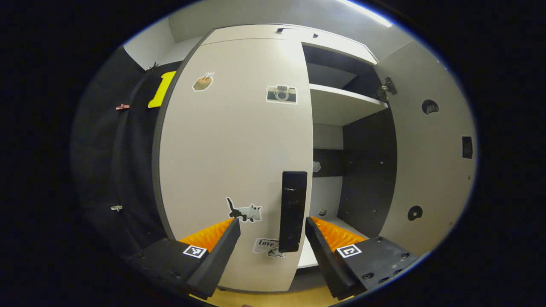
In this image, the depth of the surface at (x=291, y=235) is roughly 15.7 centimeters.
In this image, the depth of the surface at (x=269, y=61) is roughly 20.6 centimeters.
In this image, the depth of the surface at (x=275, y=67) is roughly 20.6 centimeters.
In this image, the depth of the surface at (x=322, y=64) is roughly 31.3 centimeters.
